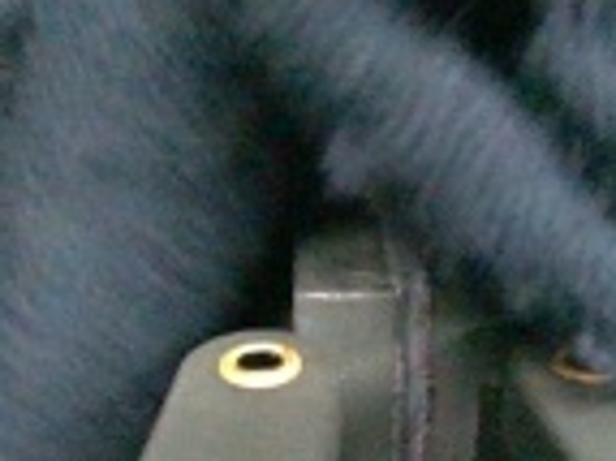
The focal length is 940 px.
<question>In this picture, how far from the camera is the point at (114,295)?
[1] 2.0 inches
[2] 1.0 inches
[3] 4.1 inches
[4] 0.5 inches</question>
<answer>3</answer>
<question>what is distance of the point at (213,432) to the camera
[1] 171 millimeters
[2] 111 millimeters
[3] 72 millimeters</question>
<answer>3</answer>
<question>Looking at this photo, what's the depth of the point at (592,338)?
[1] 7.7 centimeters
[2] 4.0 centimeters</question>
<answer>1</answer>
